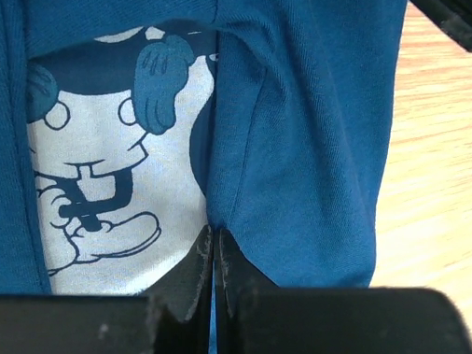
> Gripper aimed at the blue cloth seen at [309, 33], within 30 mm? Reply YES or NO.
NO
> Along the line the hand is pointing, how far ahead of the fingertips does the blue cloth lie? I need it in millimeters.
Approximately 35 mm
